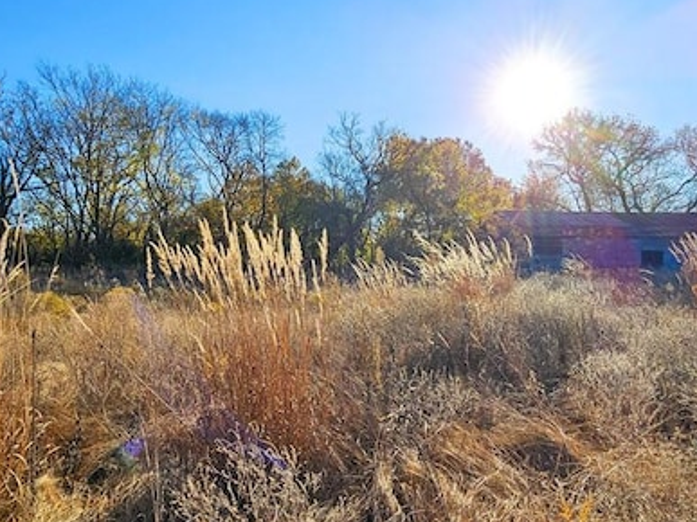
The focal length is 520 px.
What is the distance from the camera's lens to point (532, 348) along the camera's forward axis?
385cm

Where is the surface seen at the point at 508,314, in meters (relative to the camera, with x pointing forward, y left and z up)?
(4.41, -1.34, -0.46)

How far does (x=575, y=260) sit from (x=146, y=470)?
342 inches

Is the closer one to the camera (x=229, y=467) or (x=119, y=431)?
(x=229, y=467)

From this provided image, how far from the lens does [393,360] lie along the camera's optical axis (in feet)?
11.4

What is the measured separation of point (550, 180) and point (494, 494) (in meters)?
33.6

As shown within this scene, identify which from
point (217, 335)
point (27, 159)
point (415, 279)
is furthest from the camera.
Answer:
point (27, 159)

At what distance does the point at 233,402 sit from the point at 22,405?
0.82 meters

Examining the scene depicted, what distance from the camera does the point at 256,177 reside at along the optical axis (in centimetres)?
2482

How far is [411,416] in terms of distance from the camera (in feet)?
8.30

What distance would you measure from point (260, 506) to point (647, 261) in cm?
2368

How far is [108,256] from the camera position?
71.5 feet

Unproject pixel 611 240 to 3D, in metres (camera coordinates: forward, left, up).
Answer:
(22.11, -10.91, 0.82)

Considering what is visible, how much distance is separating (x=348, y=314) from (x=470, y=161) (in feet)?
81.4

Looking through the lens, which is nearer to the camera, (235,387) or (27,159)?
(235,387)

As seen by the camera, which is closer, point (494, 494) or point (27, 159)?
point (494, 494)

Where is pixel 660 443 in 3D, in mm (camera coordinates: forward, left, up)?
(2274, -1344, -797)

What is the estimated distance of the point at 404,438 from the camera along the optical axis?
238cm

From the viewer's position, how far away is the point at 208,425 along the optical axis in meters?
2.25

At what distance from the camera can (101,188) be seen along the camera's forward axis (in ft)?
71.8

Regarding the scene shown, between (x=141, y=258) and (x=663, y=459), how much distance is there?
71.7 feet

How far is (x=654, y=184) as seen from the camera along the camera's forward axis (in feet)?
100

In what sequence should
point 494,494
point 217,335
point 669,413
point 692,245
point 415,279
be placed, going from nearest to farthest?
point 494,494 < point 217,335 < point 669,413 < point 692,245 < point 415,279
